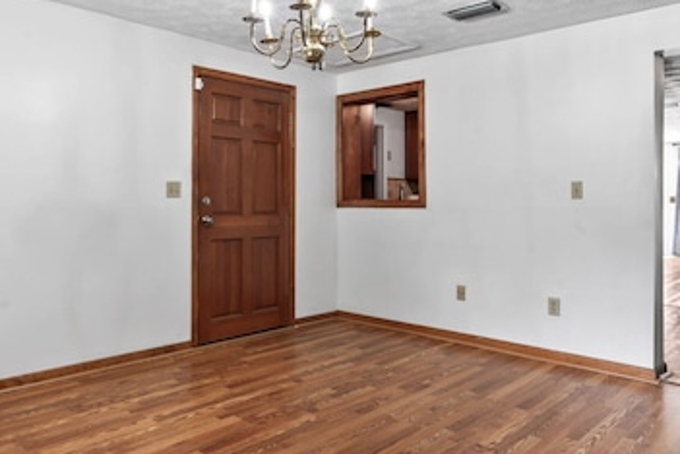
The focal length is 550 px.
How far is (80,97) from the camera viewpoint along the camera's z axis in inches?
138

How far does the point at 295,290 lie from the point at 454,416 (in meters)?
2.31

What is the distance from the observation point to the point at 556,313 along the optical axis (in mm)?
4036

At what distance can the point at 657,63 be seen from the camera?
144 inches

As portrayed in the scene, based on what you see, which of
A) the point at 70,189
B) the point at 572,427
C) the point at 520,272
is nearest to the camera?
the point at 572,427

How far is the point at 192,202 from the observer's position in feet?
13.6

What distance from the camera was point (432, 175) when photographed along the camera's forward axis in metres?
4.70

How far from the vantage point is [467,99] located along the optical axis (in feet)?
14.7

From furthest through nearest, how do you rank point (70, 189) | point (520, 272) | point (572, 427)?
point (520, 272), point (70, 189), point (572, 427)

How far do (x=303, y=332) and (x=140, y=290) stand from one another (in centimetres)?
149

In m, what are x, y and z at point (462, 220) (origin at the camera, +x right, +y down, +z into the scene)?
(0.98, -0.06, 4.54)

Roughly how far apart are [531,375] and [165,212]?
2765 millimetres

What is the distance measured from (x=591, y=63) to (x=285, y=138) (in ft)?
8.01

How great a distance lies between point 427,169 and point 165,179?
216 cm

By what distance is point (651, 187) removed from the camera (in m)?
3.63

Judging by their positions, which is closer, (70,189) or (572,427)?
(572,427)

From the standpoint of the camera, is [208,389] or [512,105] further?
[512,105]

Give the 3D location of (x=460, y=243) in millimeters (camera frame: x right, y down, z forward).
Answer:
(963, 131, 4553)

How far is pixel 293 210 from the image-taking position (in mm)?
4942

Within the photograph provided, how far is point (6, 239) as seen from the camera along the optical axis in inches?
126

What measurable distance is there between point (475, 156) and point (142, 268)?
106 inches

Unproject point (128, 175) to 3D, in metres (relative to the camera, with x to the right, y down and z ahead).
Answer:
(-1.49, -0.36, 3.77)

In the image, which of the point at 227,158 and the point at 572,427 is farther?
the point at 227,158
